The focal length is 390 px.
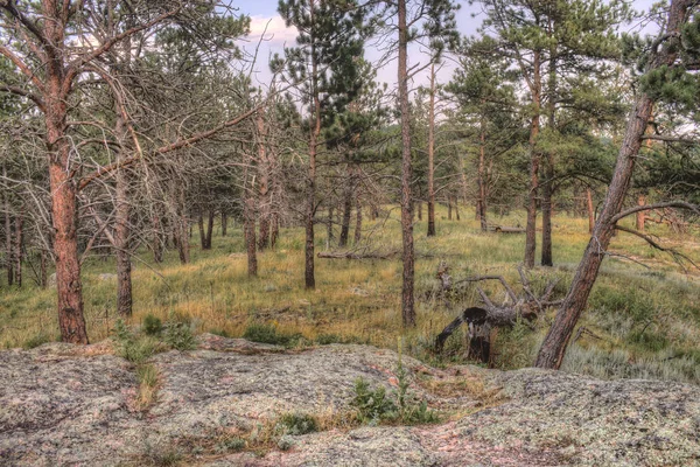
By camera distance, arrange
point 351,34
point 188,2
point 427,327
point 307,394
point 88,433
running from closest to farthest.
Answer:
point 88,433
point 307,394
point 188,2
point 427,327
point 351,34

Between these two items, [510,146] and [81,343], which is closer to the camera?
[81,343]

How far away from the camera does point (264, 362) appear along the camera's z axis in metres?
4.67

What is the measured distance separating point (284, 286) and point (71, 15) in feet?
32.5

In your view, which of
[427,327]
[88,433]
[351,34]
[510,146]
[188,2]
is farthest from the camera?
[510,146]

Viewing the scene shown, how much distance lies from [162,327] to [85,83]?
4.14 m

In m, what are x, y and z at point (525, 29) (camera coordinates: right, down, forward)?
(5.82, -6.74, 12.95)

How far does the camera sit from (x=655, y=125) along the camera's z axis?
5.61m

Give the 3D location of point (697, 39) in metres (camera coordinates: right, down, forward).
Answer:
(4.03, -2.25, 4.54)

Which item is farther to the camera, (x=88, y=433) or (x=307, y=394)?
(x=307, y=394)

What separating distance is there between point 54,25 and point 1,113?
13.5 meters

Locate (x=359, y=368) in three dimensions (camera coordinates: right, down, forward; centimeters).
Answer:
(11, 151, 438)

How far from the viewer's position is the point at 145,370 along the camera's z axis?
13.0ft

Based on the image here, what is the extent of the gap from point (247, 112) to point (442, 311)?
782 centimetres

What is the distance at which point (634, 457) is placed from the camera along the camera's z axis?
205 cm

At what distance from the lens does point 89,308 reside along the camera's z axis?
11141 mm

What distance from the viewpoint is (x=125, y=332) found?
4.64m

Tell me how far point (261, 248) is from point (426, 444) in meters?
20.4

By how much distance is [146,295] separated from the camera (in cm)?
1301

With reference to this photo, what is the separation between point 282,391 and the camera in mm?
3492

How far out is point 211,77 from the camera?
4.87 m

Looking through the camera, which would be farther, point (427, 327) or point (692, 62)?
point (427, 327)

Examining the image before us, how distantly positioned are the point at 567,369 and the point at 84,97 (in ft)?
28.7
